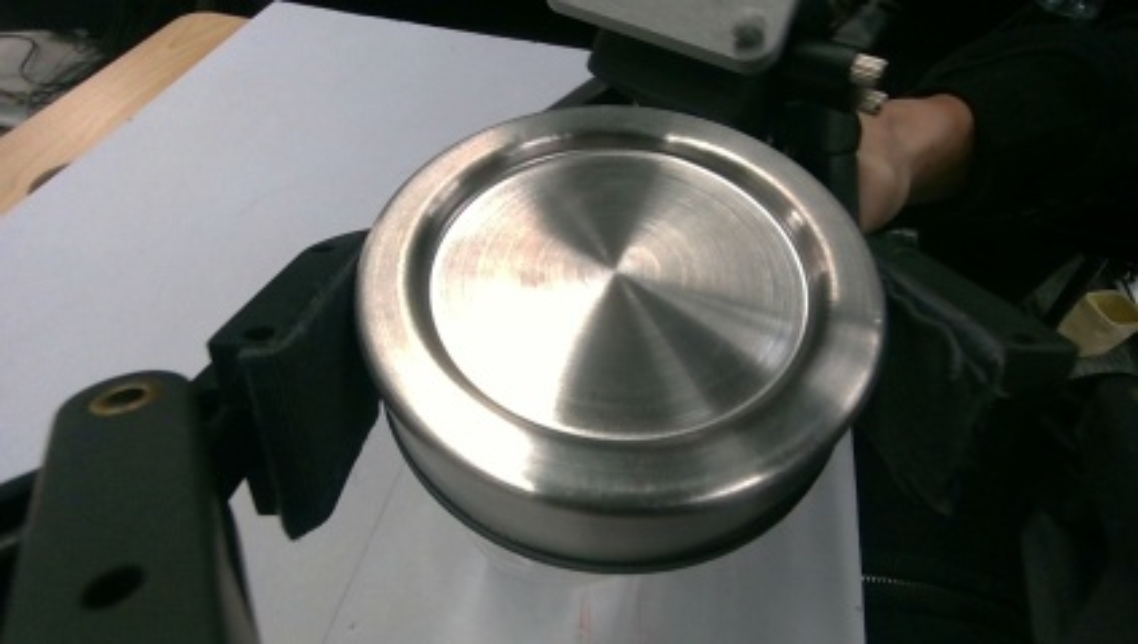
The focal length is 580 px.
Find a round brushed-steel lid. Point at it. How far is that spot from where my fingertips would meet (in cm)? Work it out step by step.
Where the fingertips would meet: at (595, 297), depth ≈ 10.8 cm
Round brushed-steel lid: at (618, 288), depth ≈ 8.7 cm
Forward = object depth - fingertip depth = 8.7 - 10.8 = -2.1 cm
Right of the fingertips ≈ 0.3 cm
Down from the fingertips ≈ 0.0 cm
Distance = sqrt(forward^2 + right^2 + down^2) = sqrt((-2.1)^2 + 0.3^2 + 0.0^2) = 2.1 cm
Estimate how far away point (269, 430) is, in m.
0.072
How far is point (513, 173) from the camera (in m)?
0.100
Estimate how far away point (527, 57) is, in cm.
49.7
